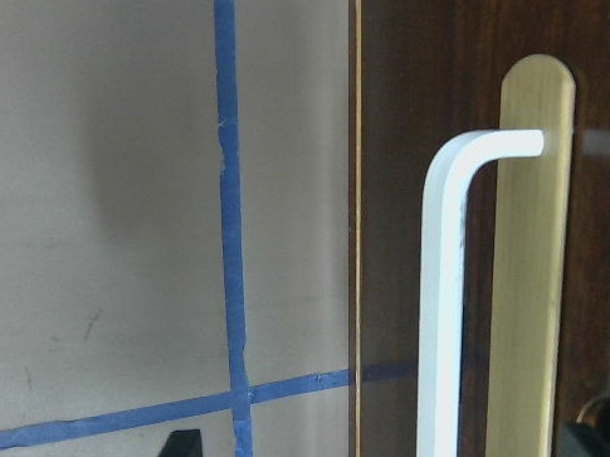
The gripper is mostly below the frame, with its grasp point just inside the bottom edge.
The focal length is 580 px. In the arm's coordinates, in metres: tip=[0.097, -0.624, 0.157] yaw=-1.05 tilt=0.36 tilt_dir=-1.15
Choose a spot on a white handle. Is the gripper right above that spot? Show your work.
White handle: pixel (452, 170)
Where the gripper would land: (251, 299)
Offset right in the image ≈ 0.022 m
Offset up in the image ≈ 0.073 m
Image right, in the arm's axes = (cos(yaw), sin(yaw)) = (cos(-1.05), sin(-1.05)) = (0.498, -0.867)
Image up, in the arm's axes = (-sin(yaw), cos(yaw)) = (0.867, 0.498)
Move = offset right × image right + offset up × image up = 0.022 × (0.498, -0.867) + 0.073 × (0.867, 0.498) = (0.074, 0.017) m
Target = tip + move = (0.097, -0.624) + (0.074, 0.017) = (0.171, -0.607) m
Distance to move = √(0.074² + 0.017²) = 0.076 m
Lined up (within 0.02 m)? 0.076 ≥ 0.02, so no
